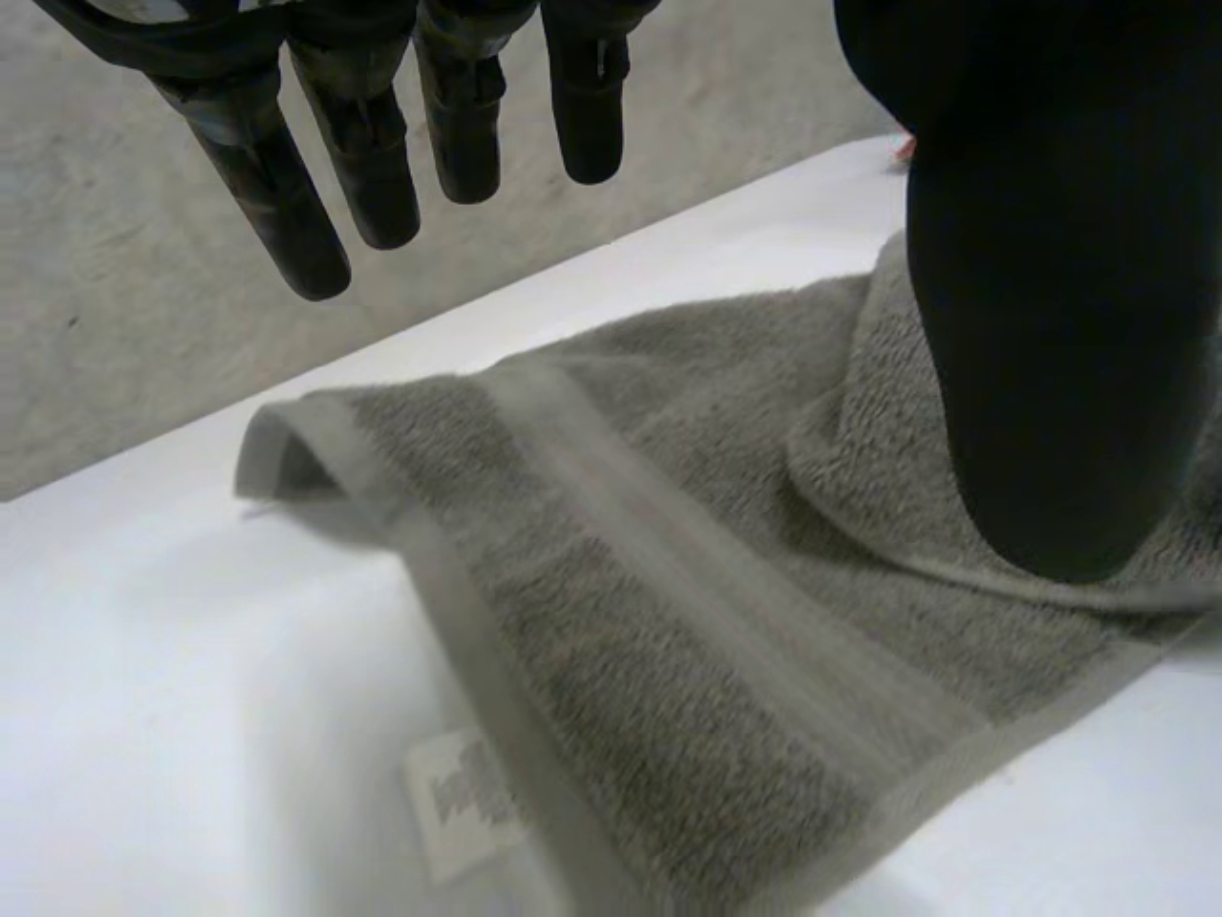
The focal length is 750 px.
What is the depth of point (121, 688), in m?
0.289
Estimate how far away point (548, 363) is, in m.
0.367
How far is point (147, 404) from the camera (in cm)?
57.3
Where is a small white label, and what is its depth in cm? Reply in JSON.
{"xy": [459, 799], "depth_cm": 20.9}
